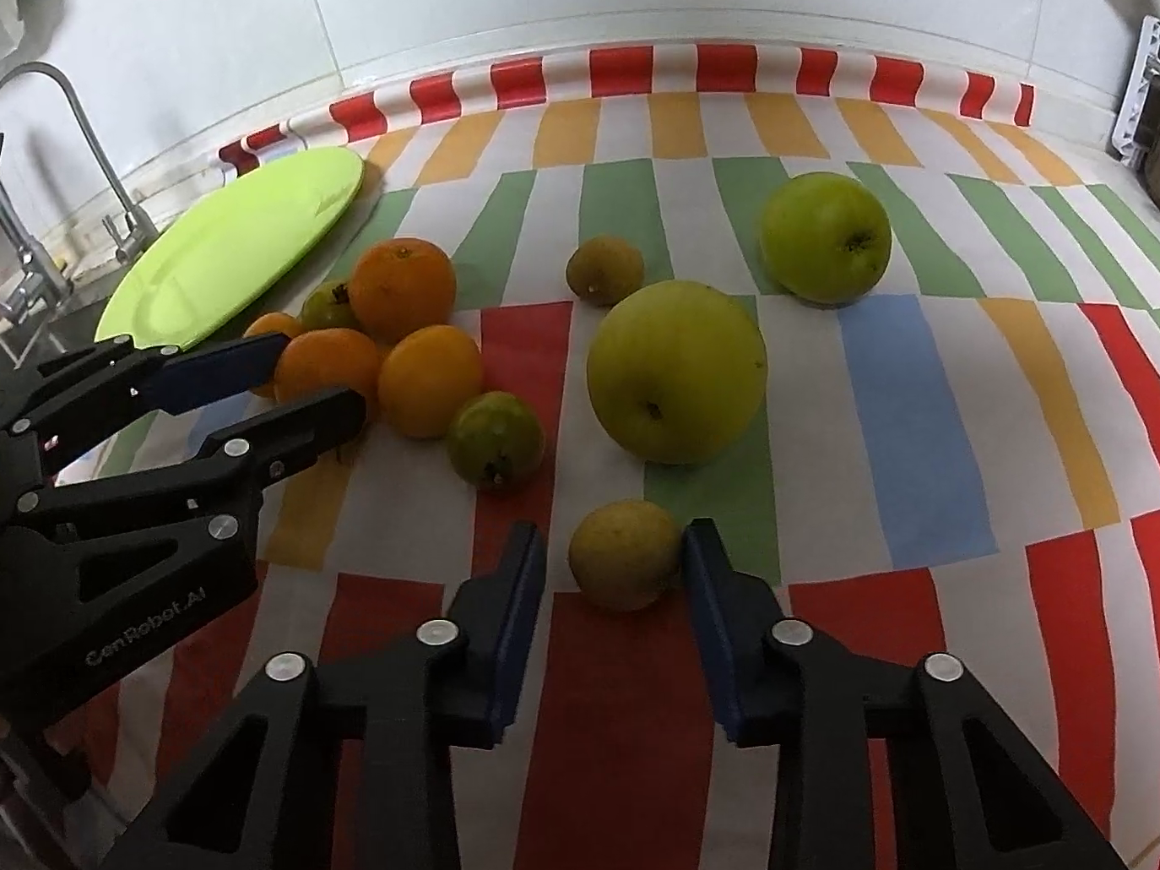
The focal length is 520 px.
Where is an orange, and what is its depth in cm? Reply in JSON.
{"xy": [434, 372], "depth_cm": 15.0}
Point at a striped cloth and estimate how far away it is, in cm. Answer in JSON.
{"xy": [1020, 463], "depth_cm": 13.5}
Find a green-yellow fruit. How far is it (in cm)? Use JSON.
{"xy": [626, 546], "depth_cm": 11.2}
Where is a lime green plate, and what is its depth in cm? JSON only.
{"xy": [246, 234], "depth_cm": 27.4}
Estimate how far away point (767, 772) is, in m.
0.095
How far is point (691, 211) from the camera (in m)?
0.230
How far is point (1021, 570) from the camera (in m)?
0.113
